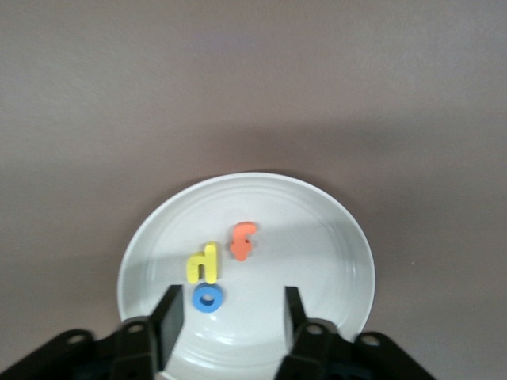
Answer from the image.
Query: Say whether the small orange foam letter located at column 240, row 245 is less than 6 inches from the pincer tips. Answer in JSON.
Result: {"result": true}
